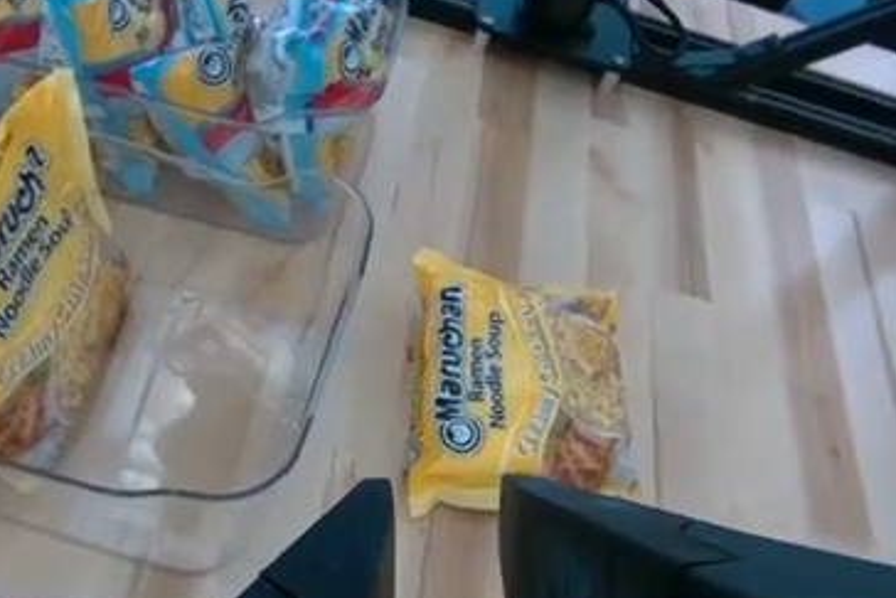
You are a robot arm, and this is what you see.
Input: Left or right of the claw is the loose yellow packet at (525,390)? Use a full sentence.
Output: To reach the loose yellow packet at (525,390), the hand has to go right.
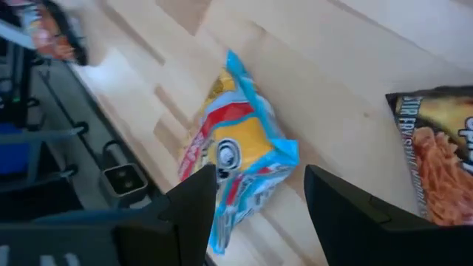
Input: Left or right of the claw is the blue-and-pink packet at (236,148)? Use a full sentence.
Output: To reach the blue-and-pink packet at (236,148), the hand has to go left.
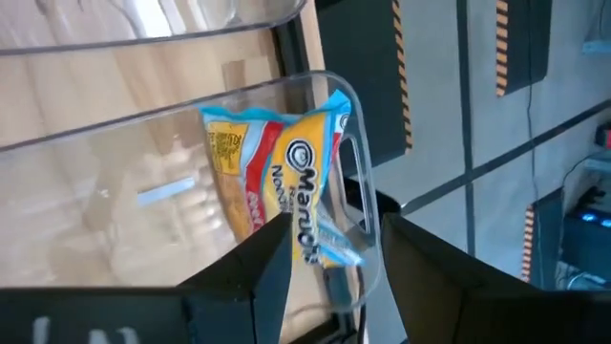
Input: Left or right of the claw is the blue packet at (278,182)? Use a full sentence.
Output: To reach the blue packet at (278,182), the hand has to go left.
